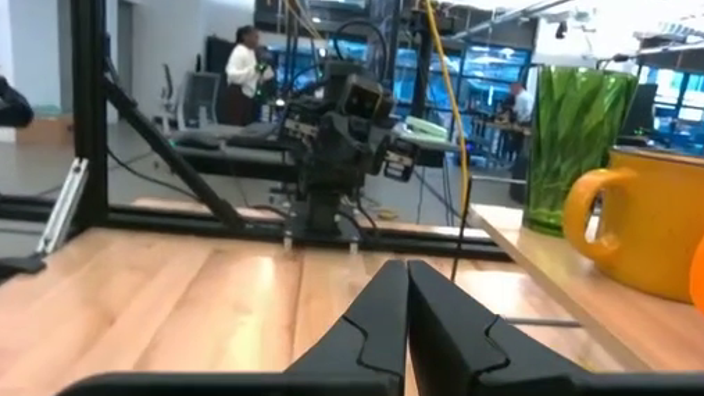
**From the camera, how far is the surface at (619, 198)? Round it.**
~33 cm

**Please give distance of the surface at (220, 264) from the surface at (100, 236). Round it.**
~20 cm

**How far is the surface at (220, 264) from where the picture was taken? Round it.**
~63 cm

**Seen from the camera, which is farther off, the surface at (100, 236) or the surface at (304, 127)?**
The surface at (100, 236)

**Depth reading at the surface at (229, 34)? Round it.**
~480 cm

